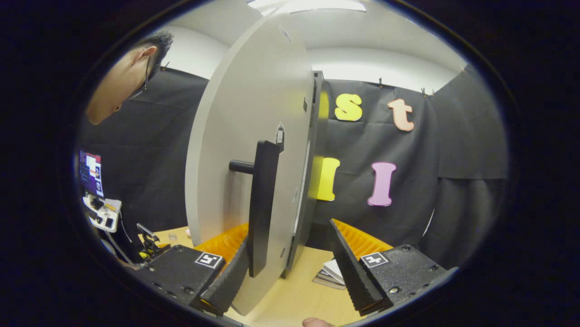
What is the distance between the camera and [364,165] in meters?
0.74

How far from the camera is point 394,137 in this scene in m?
0.67

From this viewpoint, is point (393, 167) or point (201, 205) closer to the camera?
point (201, 205)

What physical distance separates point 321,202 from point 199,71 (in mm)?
1573

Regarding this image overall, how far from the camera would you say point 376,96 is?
2.303ft

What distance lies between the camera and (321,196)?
2.675 ft

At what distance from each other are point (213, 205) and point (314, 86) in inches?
17.37

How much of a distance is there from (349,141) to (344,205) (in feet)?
1.34

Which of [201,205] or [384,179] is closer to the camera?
[201,205]

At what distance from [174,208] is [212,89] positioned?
1037 mm

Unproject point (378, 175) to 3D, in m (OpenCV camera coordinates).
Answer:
(0.479, 0.056, 0.699)

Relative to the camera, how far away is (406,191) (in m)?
0.64

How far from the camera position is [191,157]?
92 millimetres

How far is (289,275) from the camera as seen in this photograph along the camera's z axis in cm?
46.8

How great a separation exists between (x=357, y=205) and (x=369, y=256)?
2.498 feet

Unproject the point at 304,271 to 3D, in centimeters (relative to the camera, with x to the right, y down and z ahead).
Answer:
(6.0, 54.1, 50.2)

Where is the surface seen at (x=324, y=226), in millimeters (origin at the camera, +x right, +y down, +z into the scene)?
(202, 404, 793)

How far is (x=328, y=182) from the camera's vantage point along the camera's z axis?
0.81m

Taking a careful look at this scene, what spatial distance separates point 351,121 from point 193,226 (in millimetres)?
876

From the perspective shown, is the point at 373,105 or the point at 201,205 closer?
the point at 201,205

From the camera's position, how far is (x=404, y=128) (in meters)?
0.65
